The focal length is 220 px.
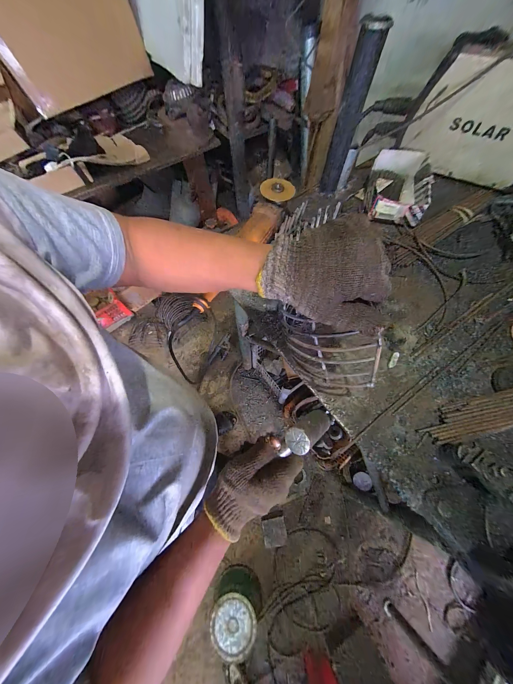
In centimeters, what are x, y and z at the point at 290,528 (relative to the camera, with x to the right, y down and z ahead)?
(15.2, 84.4, 100.4)

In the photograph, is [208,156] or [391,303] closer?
[391,303]

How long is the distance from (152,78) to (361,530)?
7.425ft

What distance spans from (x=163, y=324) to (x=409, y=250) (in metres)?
1.358

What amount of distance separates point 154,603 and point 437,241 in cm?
82.9

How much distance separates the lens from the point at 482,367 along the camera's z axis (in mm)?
428

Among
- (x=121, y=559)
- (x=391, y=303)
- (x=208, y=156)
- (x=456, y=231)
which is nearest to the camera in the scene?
(x=121, y=559)

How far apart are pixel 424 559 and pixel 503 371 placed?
1069 mm

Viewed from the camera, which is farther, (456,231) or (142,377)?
(456,231)

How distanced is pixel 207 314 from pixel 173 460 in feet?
4.180

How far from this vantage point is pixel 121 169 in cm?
92.3

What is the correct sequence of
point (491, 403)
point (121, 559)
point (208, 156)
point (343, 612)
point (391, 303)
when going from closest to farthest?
point (121, 559) < point (491, 403) < point (391, 303) < point (343, 612) < point (208, 156)

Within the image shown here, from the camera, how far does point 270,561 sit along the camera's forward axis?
0.987 meters

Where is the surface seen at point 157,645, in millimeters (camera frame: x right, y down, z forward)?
(-99, 303, 221)

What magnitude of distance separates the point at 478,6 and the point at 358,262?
1055mm

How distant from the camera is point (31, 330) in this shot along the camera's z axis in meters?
0.165

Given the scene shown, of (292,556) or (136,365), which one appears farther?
(292,556)

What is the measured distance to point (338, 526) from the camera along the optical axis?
1030mm

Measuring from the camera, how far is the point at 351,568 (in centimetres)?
96.0

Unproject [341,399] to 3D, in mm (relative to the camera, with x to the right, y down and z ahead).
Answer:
(158, 107, 409)

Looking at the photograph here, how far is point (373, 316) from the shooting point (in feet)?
0.773

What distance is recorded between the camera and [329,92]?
2.658 ft

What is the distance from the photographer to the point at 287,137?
1.079m
